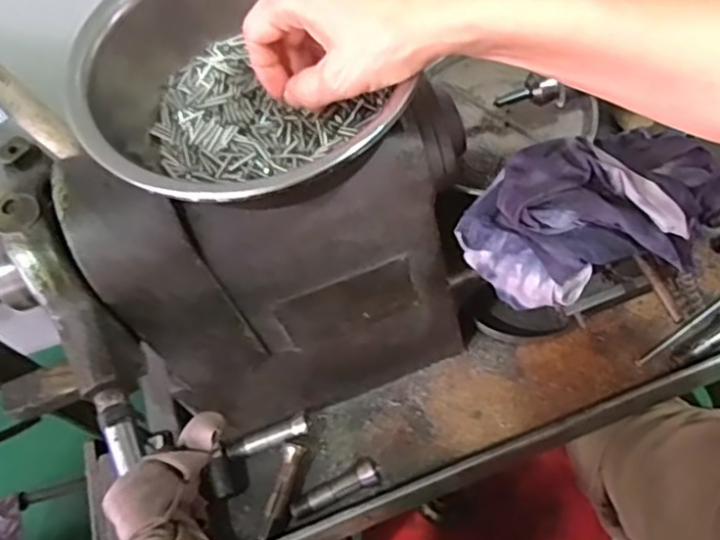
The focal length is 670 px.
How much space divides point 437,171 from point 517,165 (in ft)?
0.168

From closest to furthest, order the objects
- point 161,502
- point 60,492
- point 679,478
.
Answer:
point 161,502 → point 679,478 → point 60,492

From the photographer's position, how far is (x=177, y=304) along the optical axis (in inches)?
17.29

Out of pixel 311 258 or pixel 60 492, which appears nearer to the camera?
pixel 311 258

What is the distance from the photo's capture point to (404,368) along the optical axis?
61.3cm

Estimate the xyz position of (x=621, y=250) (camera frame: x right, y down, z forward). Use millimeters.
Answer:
(162, -12, 394)

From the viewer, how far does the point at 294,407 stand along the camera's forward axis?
60.8 centimetres

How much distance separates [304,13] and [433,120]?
0.122 meters

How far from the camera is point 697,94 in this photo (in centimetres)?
28.7

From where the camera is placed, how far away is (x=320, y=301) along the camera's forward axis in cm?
48.4

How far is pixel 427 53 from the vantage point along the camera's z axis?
306mm

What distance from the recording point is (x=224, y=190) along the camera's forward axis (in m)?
0.315

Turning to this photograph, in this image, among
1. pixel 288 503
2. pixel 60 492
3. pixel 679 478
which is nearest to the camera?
pixel 679 478

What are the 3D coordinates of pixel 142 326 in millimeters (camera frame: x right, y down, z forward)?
(-132, 34, 444)

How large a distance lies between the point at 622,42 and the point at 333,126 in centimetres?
16.8

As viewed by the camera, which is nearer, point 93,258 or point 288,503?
point 93,258

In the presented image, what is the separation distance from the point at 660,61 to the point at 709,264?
1.299 feet

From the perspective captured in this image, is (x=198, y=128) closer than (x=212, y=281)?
Yes

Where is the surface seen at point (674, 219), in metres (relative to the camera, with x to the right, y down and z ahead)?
(0.191, -0.031, 0.381)

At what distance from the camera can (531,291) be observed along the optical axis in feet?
1.369

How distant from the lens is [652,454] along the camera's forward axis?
0.575 m

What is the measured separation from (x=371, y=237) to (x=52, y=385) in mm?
217

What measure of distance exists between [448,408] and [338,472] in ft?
0.359
